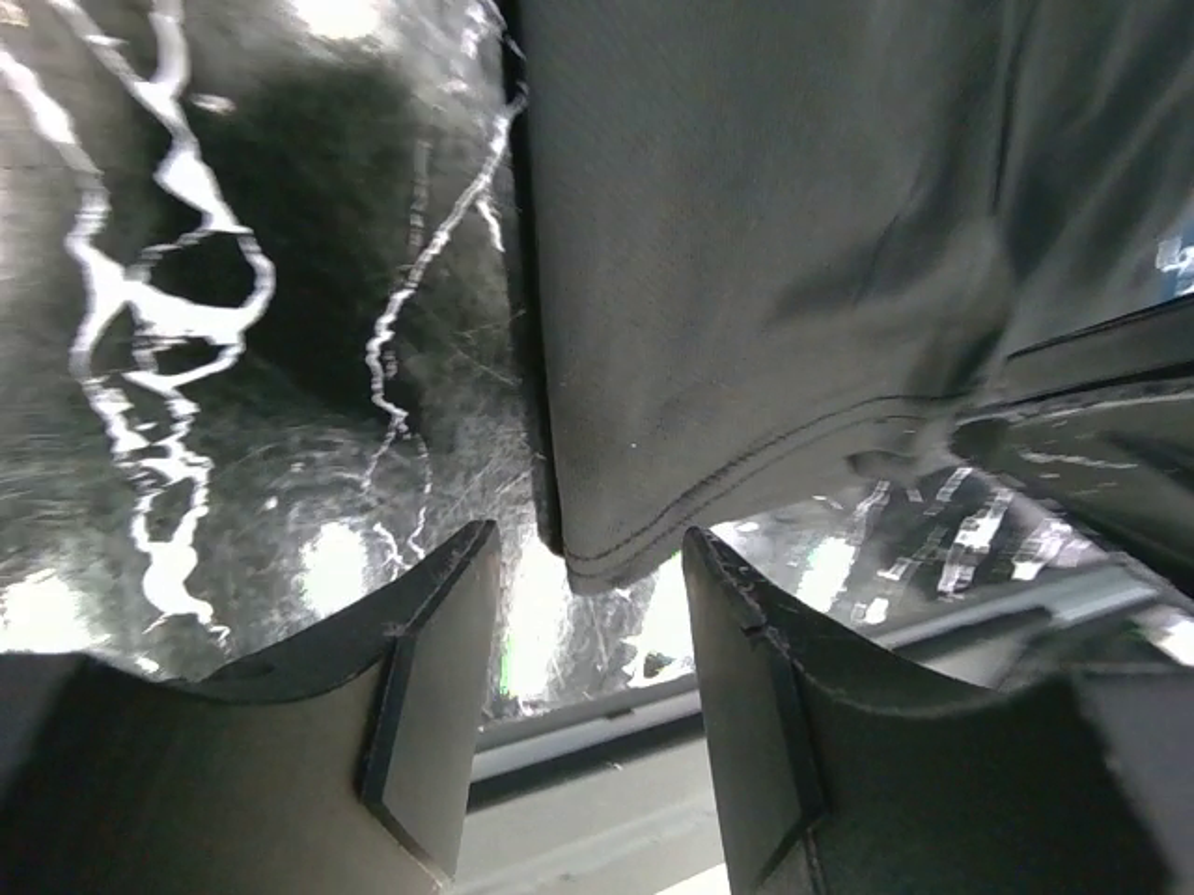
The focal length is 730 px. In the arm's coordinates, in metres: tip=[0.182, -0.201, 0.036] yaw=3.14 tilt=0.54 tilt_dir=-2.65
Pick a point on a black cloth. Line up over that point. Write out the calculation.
Black cloth: at (810, 209)
Where the gripper would land: (533, 472)
Error right in the image ~ 0.070 m
Error up in the image ~ 0.052 m
Image right, in the arm's axes = (cos(yaw), sin(yaw)) = (cos(3.14), sin(3.14)) = (-1.000, 0.002)
Image up, in the arm's axes = (-sin(yaw), cos(yaw)) = (-0.002, -1.000)
Move = error right * image right + error up * image up = 0.070 * (-1.000, 0.002) + 0.052 * (-0.002, -1.000) = (-0.070, -0.052) m
Target = tip + move = (0.182, -0.201) + (-0.070, -0.052) = (0.112, -0.253) m
Length of the move = sqrt((-0.070)**2 + (-0.052)**2) = 0.087 m
Lined up to begin with (within 0.02 m)? 0.087 >= 0.02, so no
